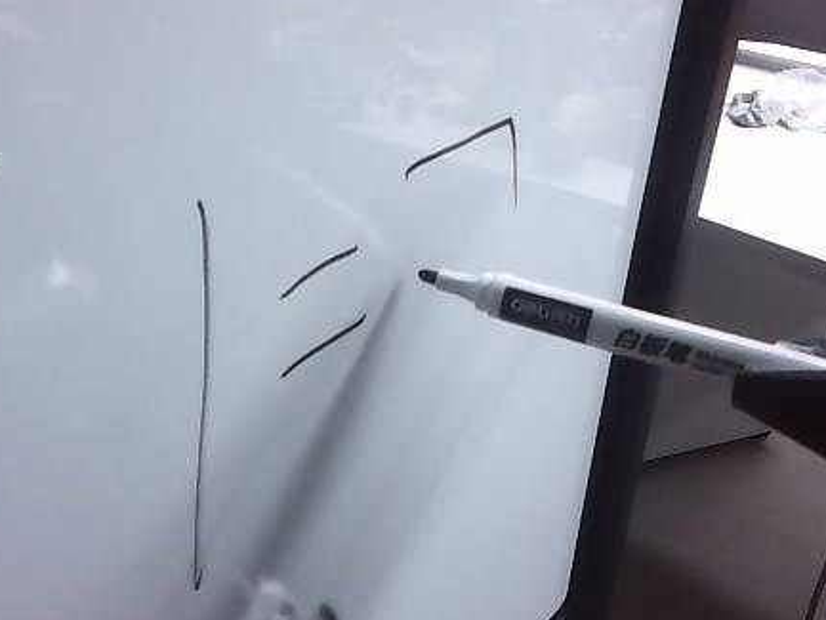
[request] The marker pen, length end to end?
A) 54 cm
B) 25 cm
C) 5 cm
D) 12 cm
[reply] D
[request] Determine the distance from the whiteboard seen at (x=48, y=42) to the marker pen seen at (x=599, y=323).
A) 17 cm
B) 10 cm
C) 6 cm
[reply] A
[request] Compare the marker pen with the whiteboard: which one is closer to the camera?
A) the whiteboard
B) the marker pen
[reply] A
